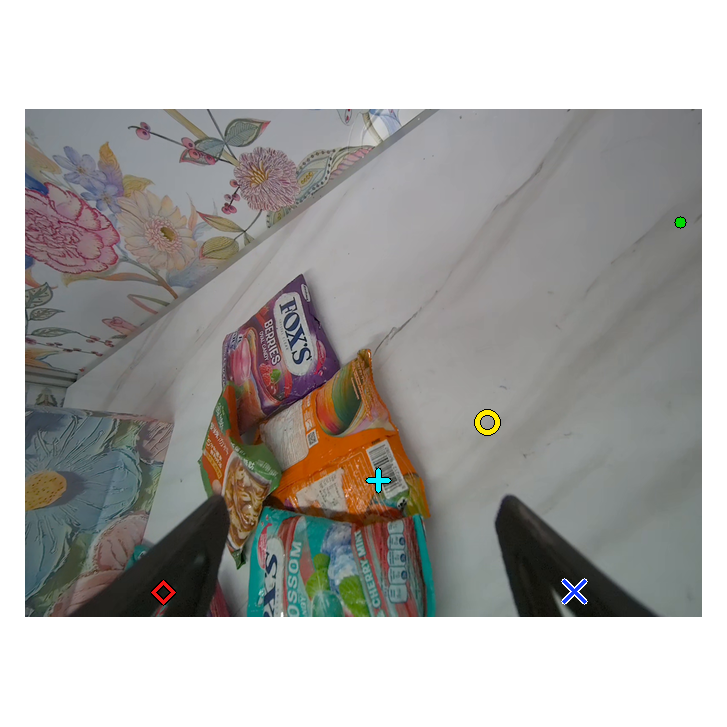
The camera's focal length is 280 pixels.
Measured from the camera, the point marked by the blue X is 65mm away.
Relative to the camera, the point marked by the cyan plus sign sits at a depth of 215mm.
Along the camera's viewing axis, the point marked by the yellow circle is 213mm out.
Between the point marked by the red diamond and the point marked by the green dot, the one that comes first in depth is the point marked by the red diamond.
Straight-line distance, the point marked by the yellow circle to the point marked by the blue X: 154mm.
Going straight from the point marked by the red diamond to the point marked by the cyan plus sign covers 161mm.
